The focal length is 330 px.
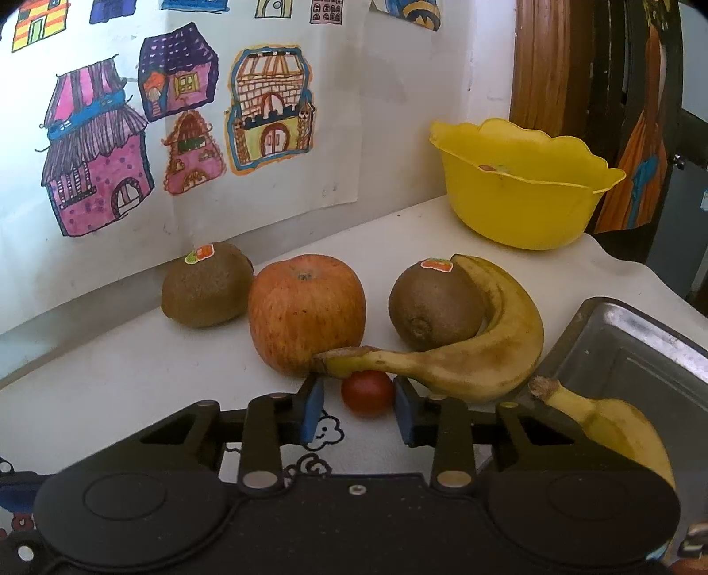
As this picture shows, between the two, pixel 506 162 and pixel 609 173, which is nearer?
pixel 609 173

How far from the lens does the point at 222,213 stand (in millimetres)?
229

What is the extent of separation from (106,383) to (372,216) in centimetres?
30.0

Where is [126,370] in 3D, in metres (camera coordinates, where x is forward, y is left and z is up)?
(0.167, 0.144, -0.041)

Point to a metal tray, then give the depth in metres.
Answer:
(629, 350), 0.186 metres

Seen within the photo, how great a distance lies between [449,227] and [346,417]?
0.25 m

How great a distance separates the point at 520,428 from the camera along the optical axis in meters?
0.07

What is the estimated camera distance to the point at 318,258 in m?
0.17

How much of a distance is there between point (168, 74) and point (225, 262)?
136 millimetres

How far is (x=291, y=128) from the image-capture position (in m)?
0.24

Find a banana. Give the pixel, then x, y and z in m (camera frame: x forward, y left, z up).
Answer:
(478, 358), at (0.146, -0.056, -0.025)

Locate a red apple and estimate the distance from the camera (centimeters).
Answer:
(305,310), 14.9 centimeters

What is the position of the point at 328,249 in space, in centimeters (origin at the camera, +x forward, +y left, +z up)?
(29.1, 2.6, 5.0)

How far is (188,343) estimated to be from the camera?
192 mm

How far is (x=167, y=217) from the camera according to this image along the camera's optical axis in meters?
0.20

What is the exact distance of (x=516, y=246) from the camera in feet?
0.98

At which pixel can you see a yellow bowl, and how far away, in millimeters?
(522,195), 243 millimeters

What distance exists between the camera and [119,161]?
0.15 m

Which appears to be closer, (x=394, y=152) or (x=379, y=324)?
(x=379, y=324)

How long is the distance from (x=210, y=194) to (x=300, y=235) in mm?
100

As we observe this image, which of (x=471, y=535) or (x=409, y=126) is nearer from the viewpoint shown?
(x=471, y=535)
